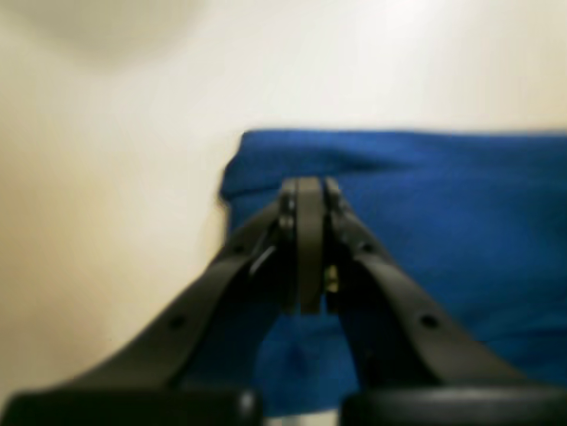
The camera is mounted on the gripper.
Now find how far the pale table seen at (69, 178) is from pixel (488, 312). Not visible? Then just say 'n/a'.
0.209 m
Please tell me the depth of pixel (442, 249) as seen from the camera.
0.145 m
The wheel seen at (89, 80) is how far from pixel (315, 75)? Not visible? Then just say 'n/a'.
n/a
